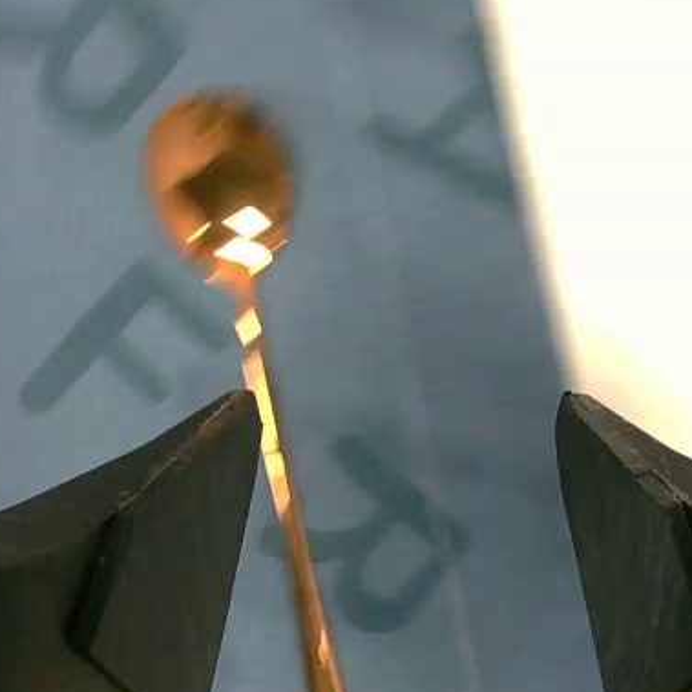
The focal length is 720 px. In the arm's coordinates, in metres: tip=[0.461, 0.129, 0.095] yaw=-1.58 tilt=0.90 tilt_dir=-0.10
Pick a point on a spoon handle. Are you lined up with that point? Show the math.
Spoon handle: pixel (274, 473)
Spot straight below the gripper: (379, 380)
Gap right in the picture ≈ -0.033 m
Gap up in the picture ≈ -0.029 m
Picture right, in the arm's axes = (cos(yaw), sin(yaw)) = (cos(-1.58), sin(-1.58)) = (-0.009, -1.000)
Picture up, in the arm's axes = (-sin(yaw), cos(yaw)) = (1.000, -0.009)
Move = gap right · picture right + gap up · picture up = -0.033 · (-0.009, -1.000) + (-0.029) · (1.000, -0.009) = (-0.029, 0.033) m
Target = tip + move = (0.461, 0.129) + (-0.029, 0.033) = (0.432, 0.162) m
Length of the move = √((-0.029)² + 0.033²) = 0.044 m
Lined up (within 0.02 m)? 0.044 ≥ 0.02, so no
